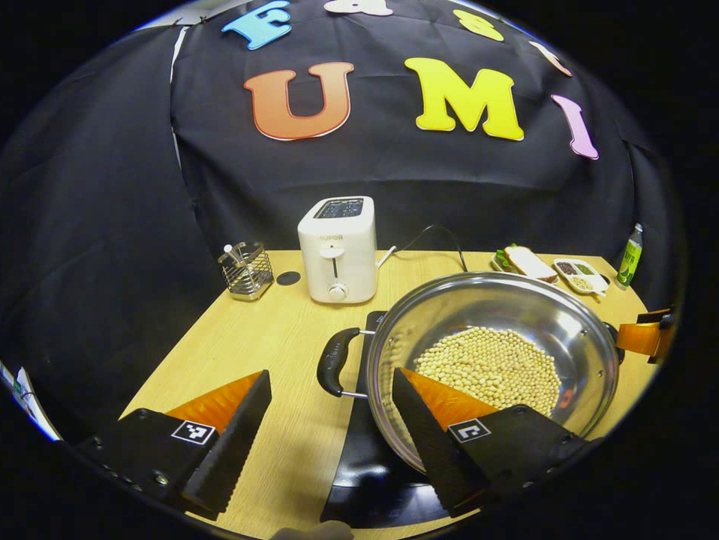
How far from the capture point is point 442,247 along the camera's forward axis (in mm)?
667

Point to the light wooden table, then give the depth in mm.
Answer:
(278, 337), 348 mm

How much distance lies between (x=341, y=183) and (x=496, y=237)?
0.49 metres

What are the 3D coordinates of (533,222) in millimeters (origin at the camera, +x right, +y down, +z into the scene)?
(565, -173, 608)

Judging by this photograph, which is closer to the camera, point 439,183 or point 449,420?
point 449,420

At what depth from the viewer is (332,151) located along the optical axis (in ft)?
1.86

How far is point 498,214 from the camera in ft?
2.02

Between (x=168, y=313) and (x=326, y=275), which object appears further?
(x=168, y=313)

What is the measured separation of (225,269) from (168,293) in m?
0.36

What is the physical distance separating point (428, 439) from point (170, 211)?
31.13 inches

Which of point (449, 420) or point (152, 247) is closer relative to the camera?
point (449, 420)

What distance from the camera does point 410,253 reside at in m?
0.60

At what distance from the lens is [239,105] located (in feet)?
1.54

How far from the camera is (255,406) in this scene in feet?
0.34

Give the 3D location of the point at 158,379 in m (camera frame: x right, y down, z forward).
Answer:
(-0.311, 0.198, 0.237)

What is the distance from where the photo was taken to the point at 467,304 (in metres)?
0.26

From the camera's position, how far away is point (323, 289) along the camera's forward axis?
1.313 ft

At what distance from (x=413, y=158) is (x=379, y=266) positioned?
34.7 cm
